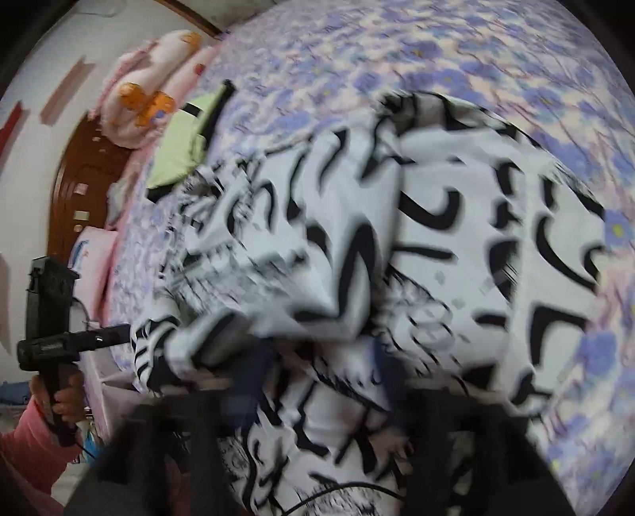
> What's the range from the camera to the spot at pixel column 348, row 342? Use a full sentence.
The spot at pixel column 348, row 342 has a depth from the camera of 19.7 cm.
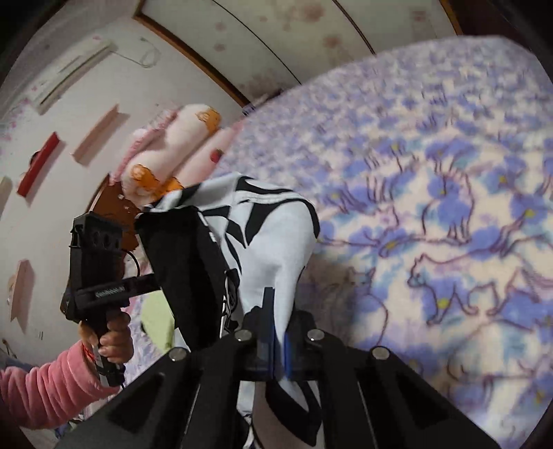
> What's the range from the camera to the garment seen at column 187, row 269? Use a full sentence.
The garment seen at column 187, row 269 has a depth from the camera of 18.6 cm.
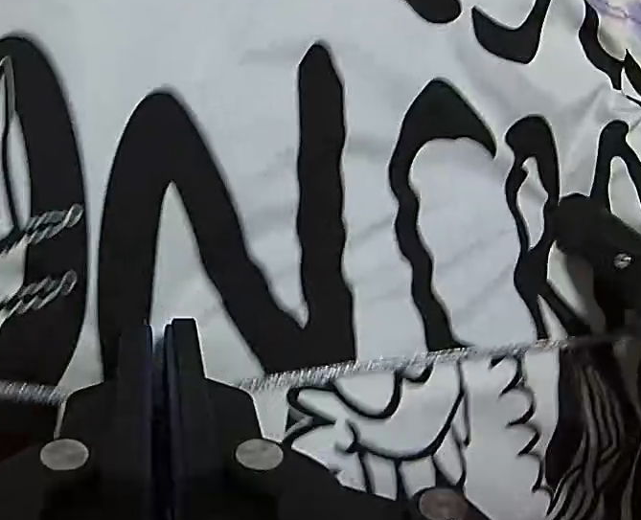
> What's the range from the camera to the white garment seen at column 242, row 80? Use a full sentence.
The white garment seen at column 242, row 80 has a depth from the camera of 14.1 cm.
